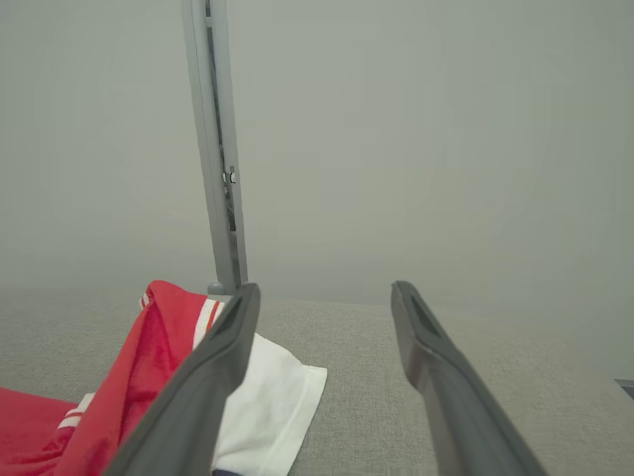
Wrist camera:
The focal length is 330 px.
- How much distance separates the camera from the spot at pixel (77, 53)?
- 56.7 cm
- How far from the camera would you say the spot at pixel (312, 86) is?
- 55.1 cm
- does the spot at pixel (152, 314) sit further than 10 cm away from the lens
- Yep
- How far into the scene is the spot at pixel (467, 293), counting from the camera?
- 65.9 cm
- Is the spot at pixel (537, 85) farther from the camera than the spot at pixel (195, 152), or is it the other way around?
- The spot at pixel (195, 152)
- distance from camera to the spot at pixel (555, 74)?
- 49.3 cm
